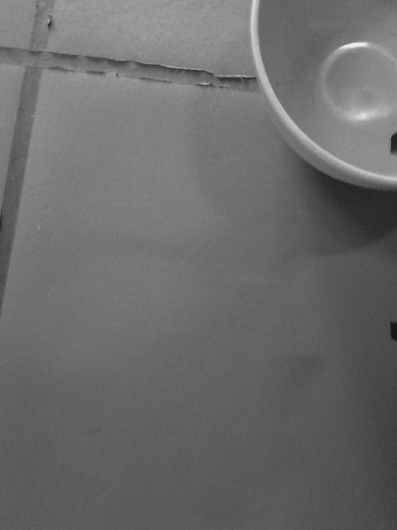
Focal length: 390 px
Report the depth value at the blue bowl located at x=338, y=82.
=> Relative to the camera, the blue bowl located at x=338, y=82 sits at a depth of 195 mm.
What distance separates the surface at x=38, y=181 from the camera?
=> By my estimate, the surface at x=38, y=181 is 206 mm from the camera.
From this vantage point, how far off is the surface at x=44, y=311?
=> The z-distance from the camera to the surface at x=44, y=311 is 201 mm.
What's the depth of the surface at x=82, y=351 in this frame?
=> Measured from the camera, the surface at x=82, y=351 is 199 mm away.
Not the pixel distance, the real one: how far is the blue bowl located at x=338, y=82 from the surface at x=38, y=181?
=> The distance separating the blue bowl located at x=338, y=82 and the surface at x=38, y=181 is roughly 164 mm.
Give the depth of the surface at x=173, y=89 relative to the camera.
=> The estimated depth of the surface at x=173, y=89 from the camera is 206 mm.
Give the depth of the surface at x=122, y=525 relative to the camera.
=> From the viewpoint of this photo, the surface at x=122, y=525 is 192 mm away.
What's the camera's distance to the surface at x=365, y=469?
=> From the viewpoint of this photo, the surface at x=365, y=469 is 189 mm away.
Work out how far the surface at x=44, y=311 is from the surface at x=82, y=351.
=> In the real scene, the surface at x=44, y=311 and the surface at x=82, y=351 are separated by 29 mm, point to point.
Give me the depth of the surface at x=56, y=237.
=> The camera depth at the surface at x=56, y=237 is 203 mm.
